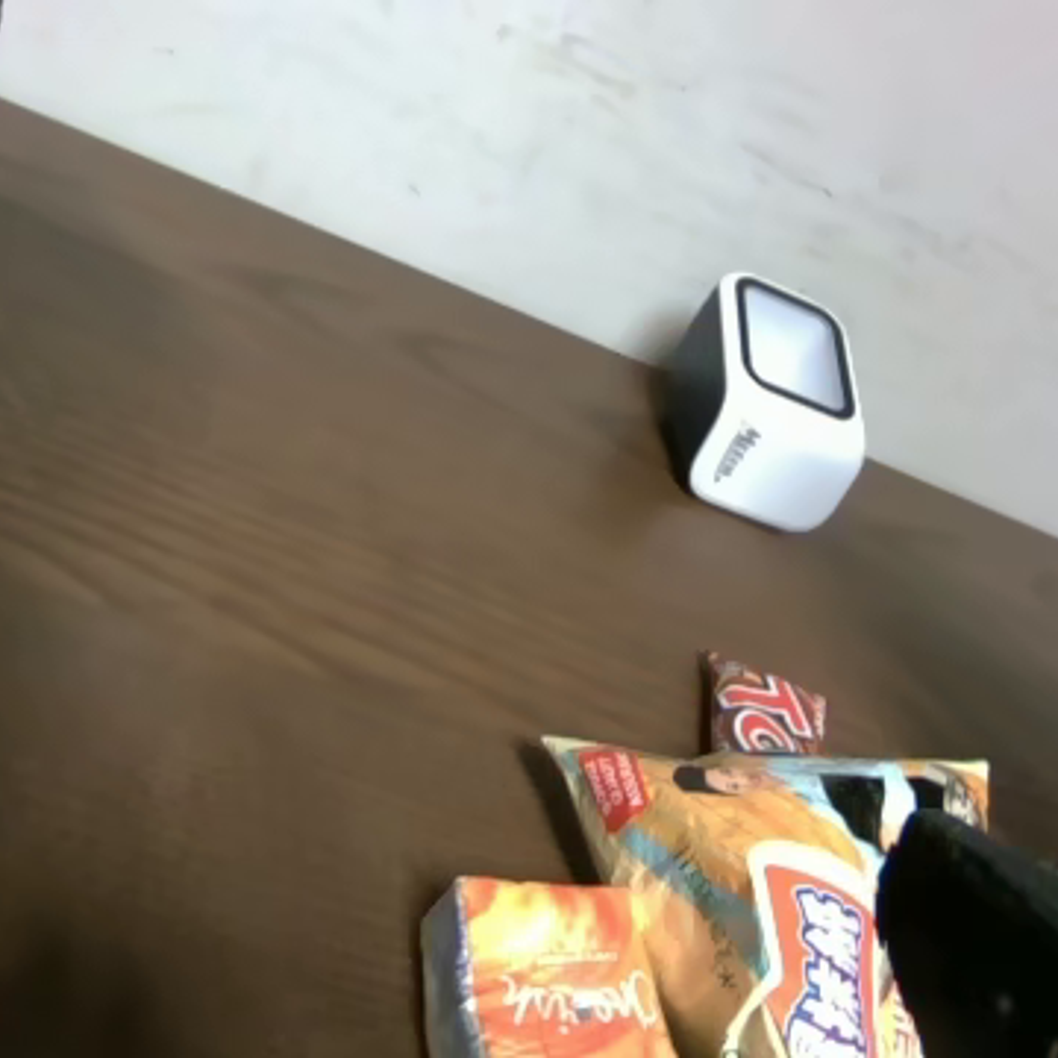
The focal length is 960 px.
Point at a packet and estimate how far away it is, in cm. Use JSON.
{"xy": [536, 971], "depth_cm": 22.4}
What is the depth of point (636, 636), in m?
0.39
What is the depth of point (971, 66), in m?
0.50
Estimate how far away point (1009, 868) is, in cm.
7.6
